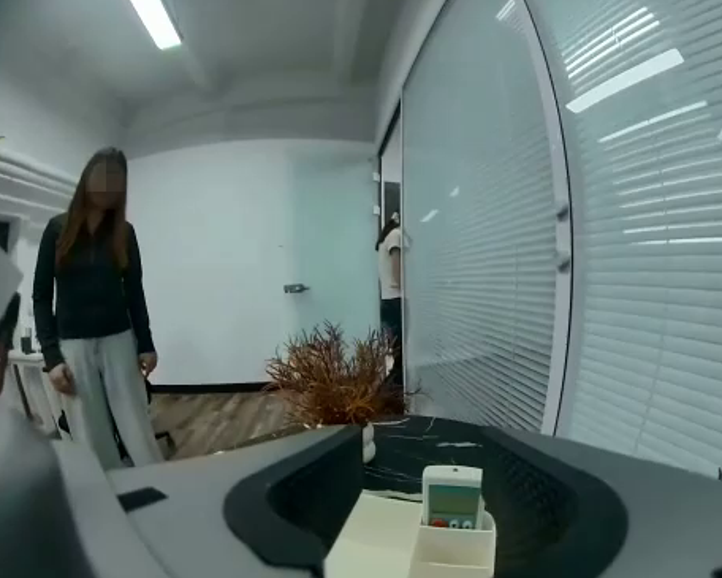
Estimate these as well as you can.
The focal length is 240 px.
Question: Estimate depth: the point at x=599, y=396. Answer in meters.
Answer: Seen from the camera, the point at x=599, y=396 lies at a depth of 0.240 m.

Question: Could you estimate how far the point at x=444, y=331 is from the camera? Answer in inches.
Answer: The distance between the lens and the point at x=444, y=331 is 34.2 in.

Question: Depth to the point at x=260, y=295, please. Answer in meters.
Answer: The point at x=260, y=295 appears at a camera distance of 2.337 m.

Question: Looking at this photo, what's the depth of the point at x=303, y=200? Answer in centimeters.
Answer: In camera coordinates, the point at x=303, y=200 has a depth of 234.0 cm.

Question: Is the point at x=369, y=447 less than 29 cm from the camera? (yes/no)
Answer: No.

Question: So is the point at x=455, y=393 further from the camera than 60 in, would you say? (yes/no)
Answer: No.

